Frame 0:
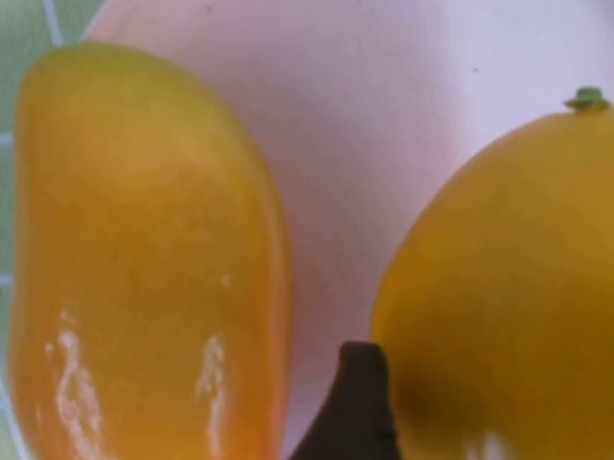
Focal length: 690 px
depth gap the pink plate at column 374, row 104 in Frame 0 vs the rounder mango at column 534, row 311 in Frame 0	9.3 cm.
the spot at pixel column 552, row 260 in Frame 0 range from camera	8.9 cm.
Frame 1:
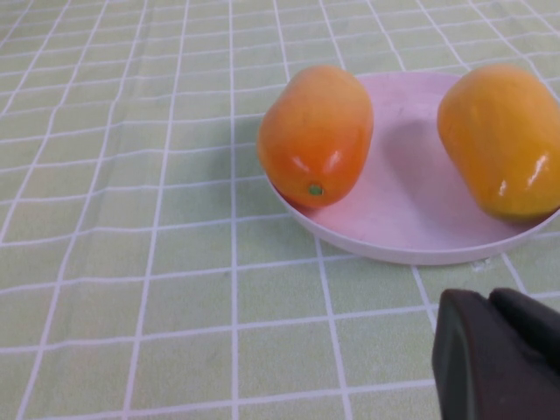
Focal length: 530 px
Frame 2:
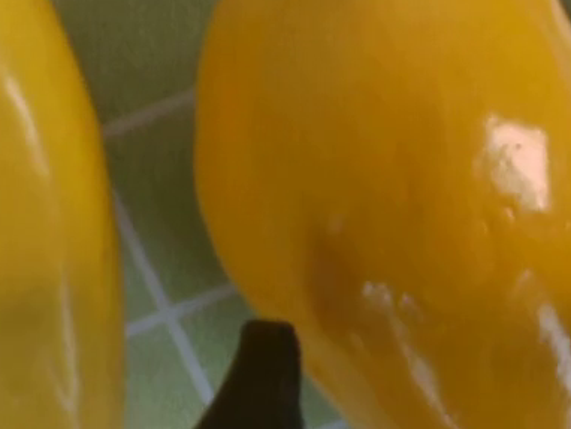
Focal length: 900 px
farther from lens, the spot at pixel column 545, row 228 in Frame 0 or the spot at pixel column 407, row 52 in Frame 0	The spot at pixel column 407, row 52 in Frame 0.
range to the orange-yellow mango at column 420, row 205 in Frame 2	11.6 cm.
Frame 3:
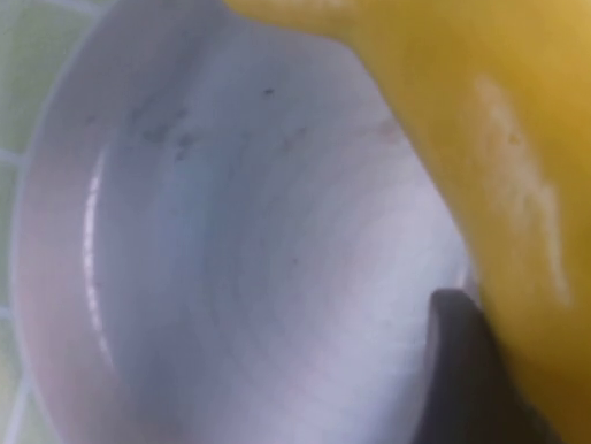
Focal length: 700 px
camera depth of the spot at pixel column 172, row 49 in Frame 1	51.2 cm.
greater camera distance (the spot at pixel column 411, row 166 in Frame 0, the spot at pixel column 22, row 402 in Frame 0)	The spot at pixel column 411, row 166 in Frame 0.
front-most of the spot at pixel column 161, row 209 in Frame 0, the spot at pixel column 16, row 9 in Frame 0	The spot at pixel column 161, row 209 in Frame 0.
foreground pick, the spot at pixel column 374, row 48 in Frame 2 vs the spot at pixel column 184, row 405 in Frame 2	The spot at pixel column 374, row 48 in Frame 2.
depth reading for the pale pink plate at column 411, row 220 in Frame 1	30.7 cm.
